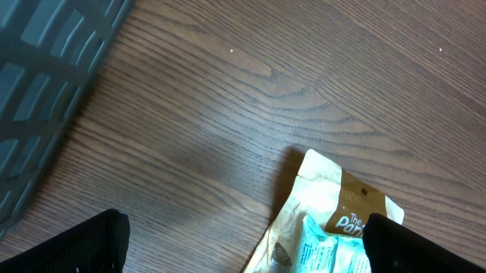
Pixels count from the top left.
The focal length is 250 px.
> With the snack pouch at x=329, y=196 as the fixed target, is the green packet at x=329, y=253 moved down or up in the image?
up
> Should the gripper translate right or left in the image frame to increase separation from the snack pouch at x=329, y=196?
left
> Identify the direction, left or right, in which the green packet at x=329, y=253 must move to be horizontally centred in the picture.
left
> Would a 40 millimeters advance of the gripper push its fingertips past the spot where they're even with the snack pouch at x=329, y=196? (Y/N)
N
